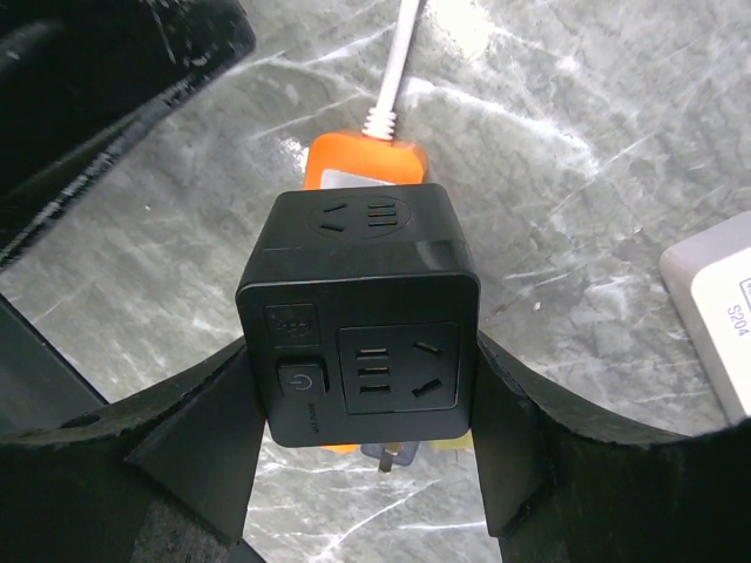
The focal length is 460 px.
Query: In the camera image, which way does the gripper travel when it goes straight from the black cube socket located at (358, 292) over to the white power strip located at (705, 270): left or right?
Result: Right.
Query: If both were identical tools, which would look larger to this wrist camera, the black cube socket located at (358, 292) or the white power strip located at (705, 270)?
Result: The black cube socket.
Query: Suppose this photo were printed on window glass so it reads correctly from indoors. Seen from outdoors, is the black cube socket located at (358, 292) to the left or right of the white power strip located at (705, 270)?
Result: Right.
